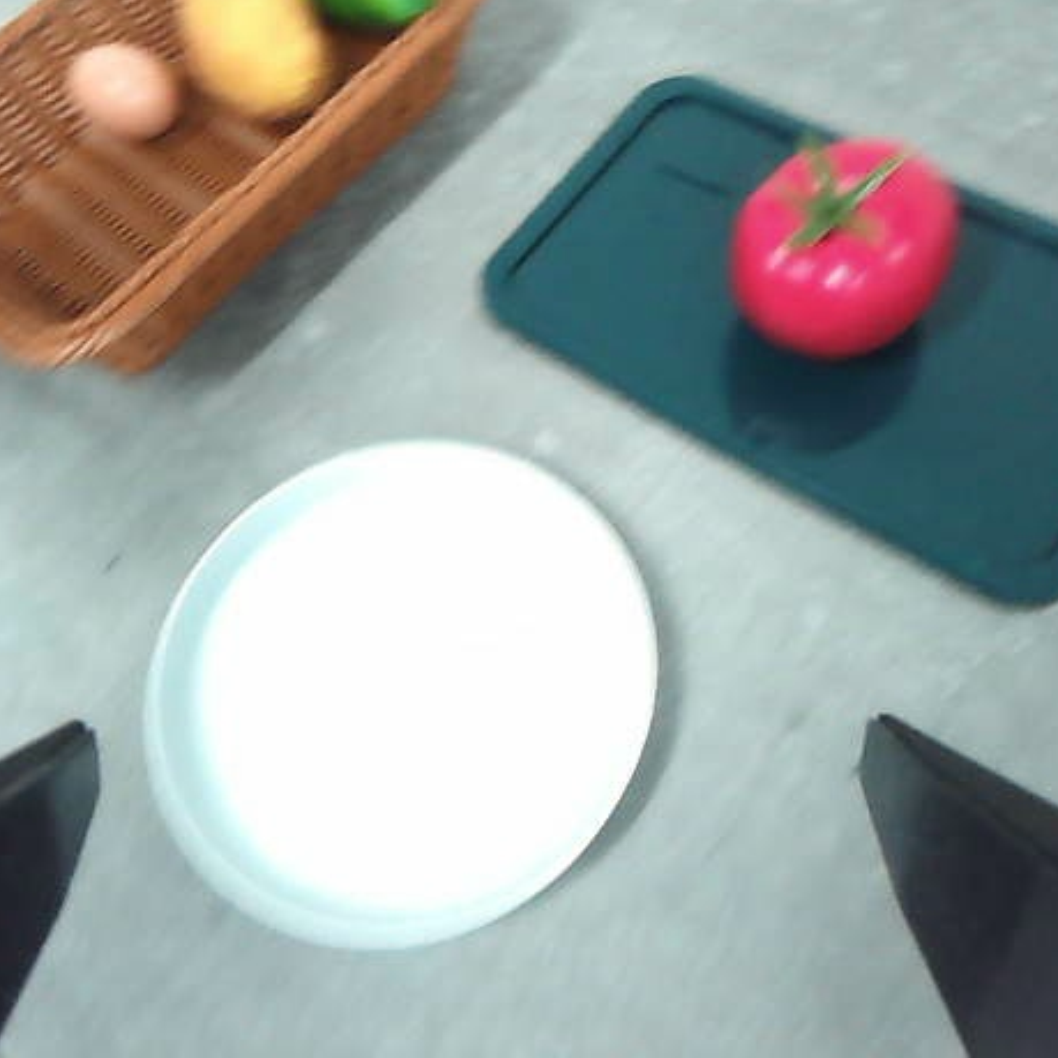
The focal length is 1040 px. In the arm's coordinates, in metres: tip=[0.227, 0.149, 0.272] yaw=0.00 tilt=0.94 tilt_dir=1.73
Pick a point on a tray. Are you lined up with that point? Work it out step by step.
Tray: at (996, 441)
Where the gripper would land if lowered straight down: (636, 1000)
Error right in the picture ~ 0.149 m
Error up in the picture ~ 0.188 m
Picture right, in the arm's axes = (cos(yaw), sin(yaw)) = (cos(0.00), sin(0.00)) = (1.000, 0.000)
Picture up, in the arm's axes = (-sin(yaw), cos(yaw)) = (0.000, 1.000)
Move = error right * picture right + error up * picture up = 0.149 * (1.000, 0.000) + 0.188 * (0.000, 1.000) = (0.149, 0.188) m
Goal = tip + move = (0.227, 0.149) + (0.149, 0.188) = (0.376, 0.337) m
Distance to move = sqrt(0.149**2 + 0.188**2) = 0.240 m
Lined up (within 0.02 m)? 0.240 >= 0.02, so no
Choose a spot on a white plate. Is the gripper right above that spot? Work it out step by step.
White plate: at (402, 678)
Where the gripper would land if lowered straight down: (636, 1000)
Error right in the picture ~ -0.079 m
Error up in the picture ~ 0.108 m
Picture right, in the arm's axes = (cos(yaw), sin(yaw)) = (cos(0.00), sin(0.00)) = (1.000, 0.000)
Picture up, in the arm's axes = (-sin(yaw), cos(yaw)) = (0.000, 1.000)
Move = error right * picture right + error up * picture up = -0.079 * (1.000, 0.000) + 0.108 * (0.000, 1.000) = (-0.079, 0.108) m
Goal = tip + move = (0.227, 0.149) + (-0.079, 0.108) = (0.148, 0.257) m
Distance to move = sqrt((-0.079)**2 + 0.108**2) = 0.134 m
Lined up (within 0.02 m)? 0.134 >= 0.02, so no
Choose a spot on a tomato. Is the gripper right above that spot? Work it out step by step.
Tomato: at (847, 233)
Where the gripper would land if lowered straight down: (636, 1000)
Error right in the picture ~ 0.096 m
Error up in the picture ~ 0.236 m
Picture right, in the arm's axes = (cos(yaw), sin(yaw)) = (cos(0.00), sin(0.00)) = (1.000, 0.000)
Picture up, in the arm's axes = (-sin(yaw), cos(yaw)) = (0.000, 1.000)
Move = error right * picture right + error up * picture up = 0.096 * (1.000, 0.000) + 0.236 * (0.000, 1.000) = (0.096, 0.236) m
Goal = tip + move = (0.227, 0.149) + (0.096, 0.236) = (0.323, 0.385) m
Distance to move = sqrt(0.096**2 + 0.236**2) = 0.255 m
Lined up (within 0.02 m)? 0.255 >= 0.02, so no
